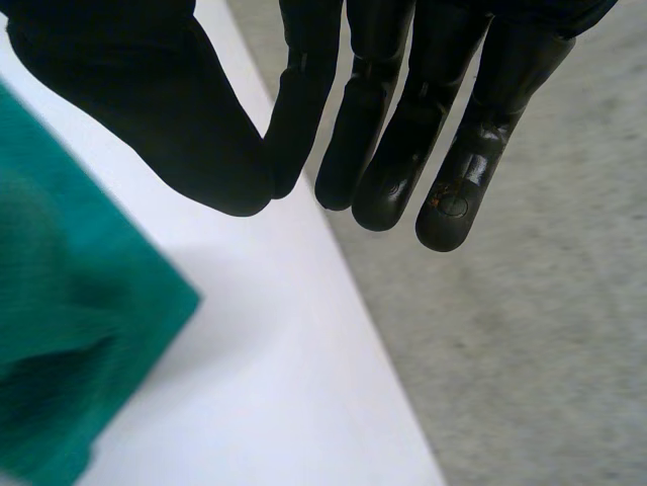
- Which one is farther, camera-wise: the point at (x=244, y=62) or the point at (x=521, y=306)?
- the point at (x=244, y=62)
- How far into the scene is the point at (x=551, y=215), counting from the camera? (in inches)
- 20.2 in
- Check whether the distance from the camera to the point at (x=591, y=266) exceeds 34 in.
- no
